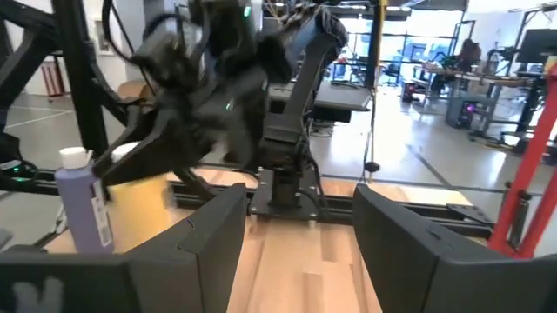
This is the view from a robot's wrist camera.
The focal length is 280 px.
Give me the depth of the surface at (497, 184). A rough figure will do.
About 268 centimetres from the camera.

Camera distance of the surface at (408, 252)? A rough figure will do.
I'd estimate 7 centimetres.

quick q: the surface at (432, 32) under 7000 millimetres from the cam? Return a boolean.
true

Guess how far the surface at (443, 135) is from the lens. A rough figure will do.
Around 423 centimetres.

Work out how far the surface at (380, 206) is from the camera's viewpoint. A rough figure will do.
Roughly 8 centimetres from the viewpoint.

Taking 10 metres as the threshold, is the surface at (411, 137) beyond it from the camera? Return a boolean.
false

